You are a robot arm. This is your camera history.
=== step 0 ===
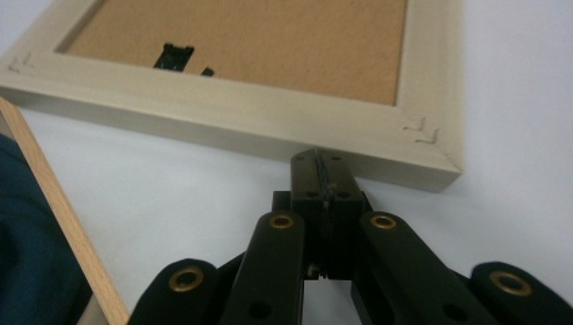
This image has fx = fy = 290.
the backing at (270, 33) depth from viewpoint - 0.163 meters
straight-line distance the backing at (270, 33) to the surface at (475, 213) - 0.132 meters
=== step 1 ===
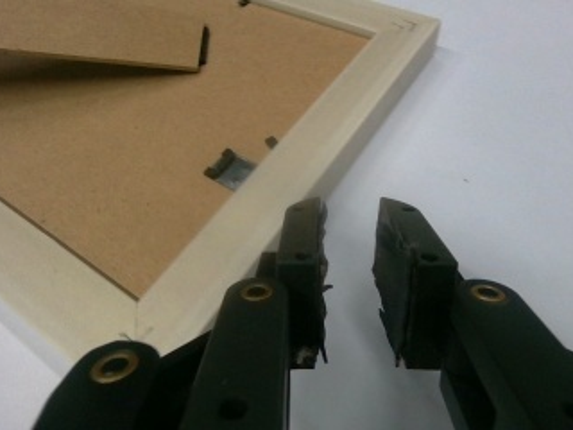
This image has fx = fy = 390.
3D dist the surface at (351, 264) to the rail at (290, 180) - 0.038 meters
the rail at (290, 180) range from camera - 0.141 meters
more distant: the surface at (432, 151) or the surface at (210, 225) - The surface at (432, 151)
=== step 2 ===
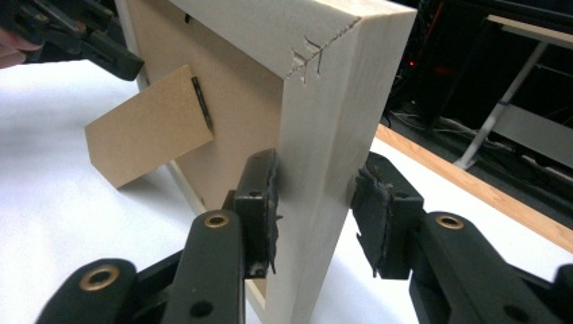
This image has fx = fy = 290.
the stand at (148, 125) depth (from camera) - 0.220 meters
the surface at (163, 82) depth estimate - 0.200 meters
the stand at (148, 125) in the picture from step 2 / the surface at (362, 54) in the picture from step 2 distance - 0.197 meters
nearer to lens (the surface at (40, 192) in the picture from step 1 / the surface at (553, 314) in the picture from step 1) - The surface at (553, 314) in the picture from step 1
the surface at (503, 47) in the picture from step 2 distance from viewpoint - 1.572 meters
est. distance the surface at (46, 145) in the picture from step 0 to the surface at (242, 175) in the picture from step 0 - 0.097 meters
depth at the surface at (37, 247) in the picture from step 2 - 0.216 meters
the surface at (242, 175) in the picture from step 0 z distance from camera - 0.125 meters
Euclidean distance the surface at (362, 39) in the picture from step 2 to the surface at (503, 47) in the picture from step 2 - 1.990 meters
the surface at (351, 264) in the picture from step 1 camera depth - 0.141 meters
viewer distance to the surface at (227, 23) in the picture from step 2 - 0.101 meters
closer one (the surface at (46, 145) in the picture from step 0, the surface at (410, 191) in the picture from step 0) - The surface at (410, 191) in the picture from step 0
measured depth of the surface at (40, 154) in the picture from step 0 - 0.136 meters
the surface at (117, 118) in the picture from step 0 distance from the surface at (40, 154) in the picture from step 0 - 0.042 meters
